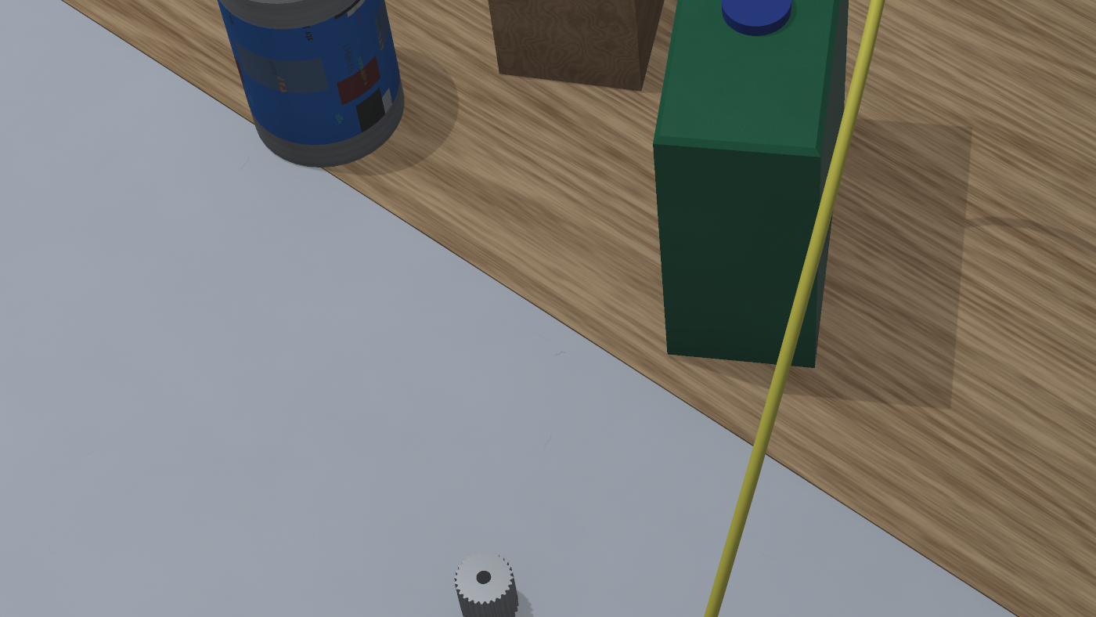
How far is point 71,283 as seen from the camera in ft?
2.991

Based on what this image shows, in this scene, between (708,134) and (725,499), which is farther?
(725,499)

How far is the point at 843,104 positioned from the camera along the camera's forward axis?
907 millimetres

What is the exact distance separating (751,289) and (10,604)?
0.952 feet

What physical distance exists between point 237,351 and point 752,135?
23.9cm

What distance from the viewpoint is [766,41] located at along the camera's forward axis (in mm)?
778

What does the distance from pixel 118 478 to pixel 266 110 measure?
15.8 cm

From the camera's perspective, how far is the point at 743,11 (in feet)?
2.559

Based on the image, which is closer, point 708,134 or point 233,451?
point 708,134

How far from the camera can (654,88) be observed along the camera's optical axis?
941 millimetres

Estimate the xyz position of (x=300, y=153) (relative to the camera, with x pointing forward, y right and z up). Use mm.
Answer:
(927, -100, 62)

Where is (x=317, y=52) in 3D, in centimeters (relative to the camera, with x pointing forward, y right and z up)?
(87.4, -8.7, 9.7)

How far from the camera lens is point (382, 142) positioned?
3.070ft

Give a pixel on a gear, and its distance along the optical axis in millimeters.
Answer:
[486, 586], 799 millimeters

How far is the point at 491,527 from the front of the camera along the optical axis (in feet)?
2.743

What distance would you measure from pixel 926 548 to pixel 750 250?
0.404 ft

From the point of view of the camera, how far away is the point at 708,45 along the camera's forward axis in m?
0.779

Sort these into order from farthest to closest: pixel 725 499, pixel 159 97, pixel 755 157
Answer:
1. pixel 159 97
2. pixel 725 499
3. pixel 755 157
